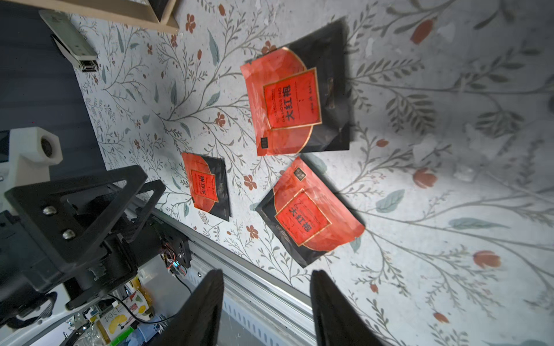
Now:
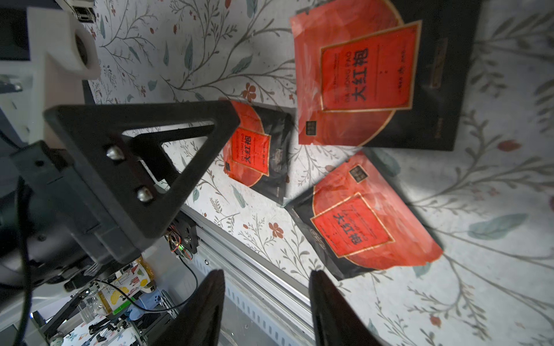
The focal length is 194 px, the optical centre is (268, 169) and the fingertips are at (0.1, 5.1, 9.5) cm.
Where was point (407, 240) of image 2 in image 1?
[339, 221]
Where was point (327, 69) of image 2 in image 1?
[268, 100]
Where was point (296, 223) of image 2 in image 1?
[266, 222]
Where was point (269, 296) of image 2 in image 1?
[255, 297]
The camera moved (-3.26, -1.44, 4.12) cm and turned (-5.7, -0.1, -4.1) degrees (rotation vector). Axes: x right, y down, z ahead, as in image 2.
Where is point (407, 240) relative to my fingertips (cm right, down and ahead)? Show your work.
Same point in image 1: (339, 221)
Lens distortion: small
Corrected for the turn = (339, 221) rotated by (5.7, 0.1, 4.1) degrees = (335, 206)
Disparity in x = 335 - 407 = -72 px
Pixels from centre = 335 - 268 = 67 px
Depth = (focal length × move right - pixels from centre × move ahead) / disparity = (194 × (-3.26) - 67 × 4.12) / (-72) = (-632.44 - 276.04) / (-72) = -908.48 / (-72) = 12.6 cm
Right of the camera ≈ 9.1 cm
Down from the camera ≈ 4.3 cm
Offset = (right, down, depth) - fingertips = (9.1, 4.3, 12.6) - (0.1, 5.1, 9.5) = (9.0, -0.8, 3.1) cm
Between the fingers? no
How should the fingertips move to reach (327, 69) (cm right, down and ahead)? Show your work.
Same point in image 1: (268, 100)
Lens distortion: small
Corrected for the turn = (268, 100) rotated by (5.7, 0.1, 4.1) degrees = (274, 78)
Disparity in x = 274 - 327 = -53 px
Pixels from centre = 274 - 268 = 6 px
Depth = (focal length × move right - pixels from centre × move ahead) / disparity = (194 × (-3.26) - 6 × 4.12) / (-53) = (-632.44 - 24.72) / (-53) = -657.16 / (-53) = 12.4 cm
Right of the camera ≈ 3.8 cm
Down from the camera ≈ -6.0 cm
Offset = (right, down, depth) - fingertips = (3.8, -6.0, 12.4) - (0.1, 5.1, 9.5) = (3.7, -11.1, 2.9) cm
Between the fingers? no
